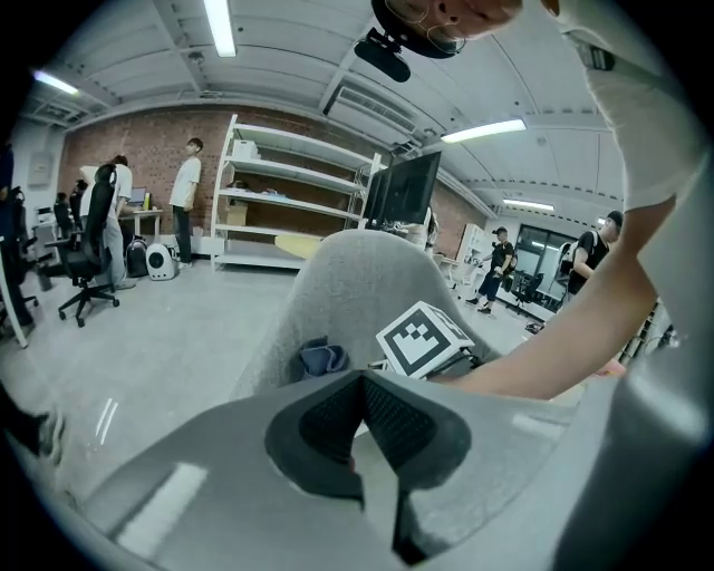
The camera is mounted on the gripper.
**Is the spot at pixel <266, 376> at a shallower depth than the spot at pixel <264, 313>?**
Yes

**depth from camera for the spot at pixel <366, 321>
Answer in inches.**
Roughly 11.1 in

**Is the spot at pixel <401, 298> more distant from the camera than 7 in?**
Yes

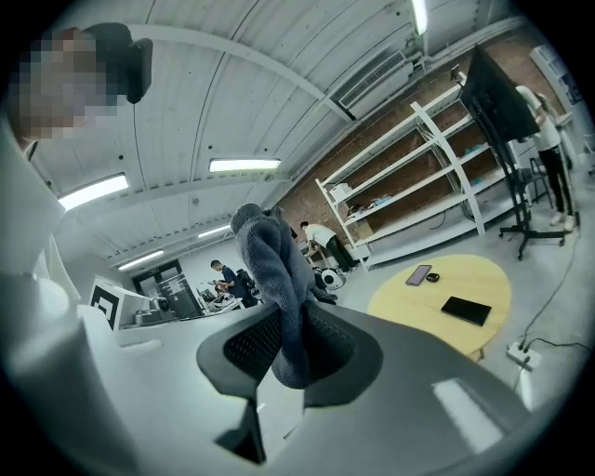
**Is the spot at pixel <398, 251> at a shallower depth than the spot at pixel <324, 272>?**
Yes

**depth from camera for the spot at pixel <351, 134>
Answer in inches.**
Roughly 88.7 in

**Is the spot at pixel <333, 193> more distant from the camera than 55 in?**
Yes

